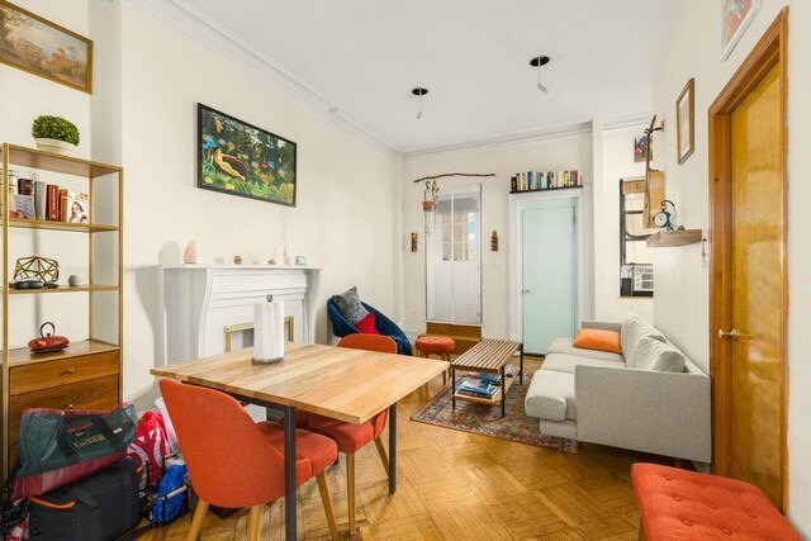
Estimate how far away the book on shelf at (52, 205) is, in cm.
216.8
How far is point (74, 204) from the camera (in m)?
2.258
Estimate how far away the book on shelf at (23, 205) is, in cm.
203.9
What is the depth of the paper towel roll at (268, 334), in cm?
187.5
